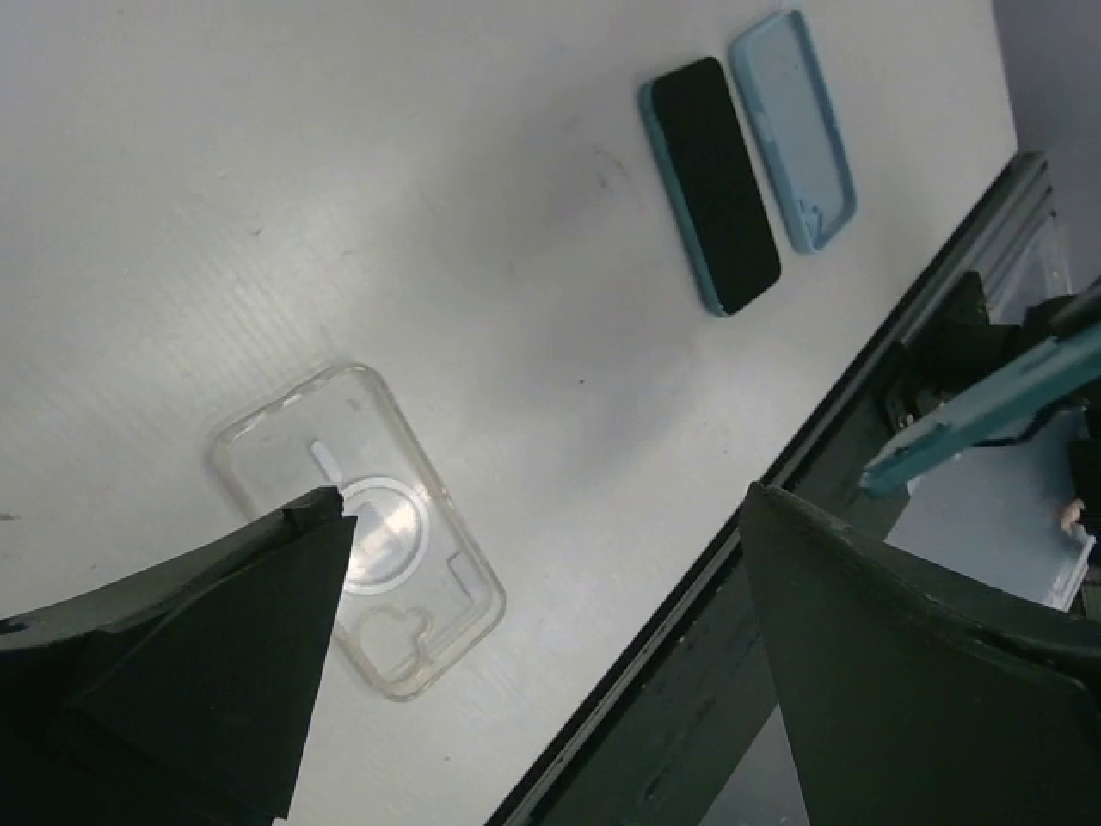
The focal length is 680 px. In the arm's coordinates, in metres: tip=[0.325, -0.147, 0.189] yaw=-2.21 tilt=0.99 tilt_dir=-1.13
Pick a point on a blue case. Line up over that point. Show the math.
Blue case: pixel (778, 76)
Going straight down, the gripper lands at: (321, 445)
Offset right in the picture: about 0.297 m
Offset up in the picture: about 0.232 m
Picture right, in the arm's axes = (cos(yaw), sin(yaw)) = (cos(-2.21), sin(-2.21)) = (-0.597, -0.803)
Picture up, in the arm's axes = (-sin(yaw), cos(yaw)) = (0.803, -0.597)
Move = offset right * picture right + offset up * picture up = 0.297 * (-0.597, -0.803) + 0.232 * (0.803, -0.597) = (0.009, -0.377) m
Target = tip + move = (0.325, -0.147) + (0.009, -0.377) = (0.334, -0.524) m
Distance to move = sqrt(0.009^2 + (-0.377)^2) = 0.377 m
Lined up before the move (within 0.02 m)? 0.377 >= 0.02, so no
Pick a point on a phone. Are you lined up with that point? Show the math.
Phone: pixel (690, 116)
Going straight down, the gripper lands at: (321, 445)
Offset right in the picture: about 0.212 m
Offset up in the picture: about 0.185 m
Picture right, in the arm's axes = (cos(yaw), sin(yaw)) = (cos(-2.21), sin(-2.21)) = (-0.597, -0.803)
Picture up, in the arm's axes = (-sin(yaw), cos(yaw)) = (0.803, -0.597)
Move = offset right * picture right + offset up * picture up = 0.212 * (-0.597, -0.803) + 0.185 * (0.803, -0.597) = (0.022, -0.281) m
Target = tip + move = (0.325, -0.147) + (0.022, -0.281) = (0.347, -0.428) m
Distance to move = sqrt(0.022^2 + (-0.281)^2) = 0.282 m
Lined up (within 0.02 m)? 0.282 >= 0.02, so no
